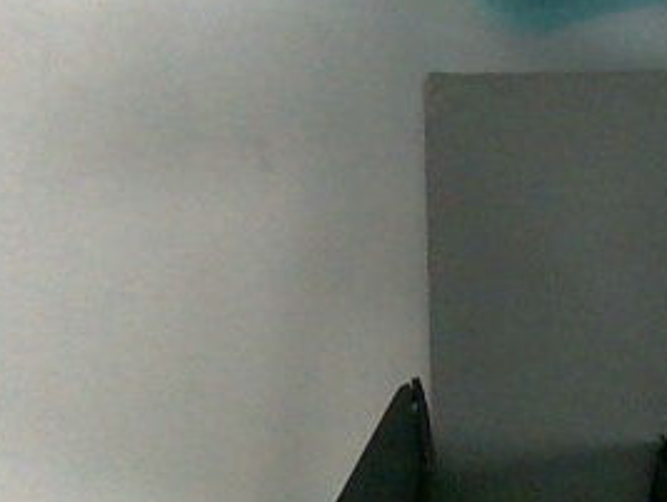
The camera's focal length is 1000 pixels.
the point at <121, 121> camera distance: 8.3 inches
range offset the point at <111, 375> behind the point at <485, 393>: 4.7 inches
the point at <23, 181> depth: 8.5 inches
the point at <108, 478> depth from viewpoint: 8.3 inches
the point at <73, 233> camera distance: 8.4 inches
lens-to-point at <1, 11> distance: 8.5 inches
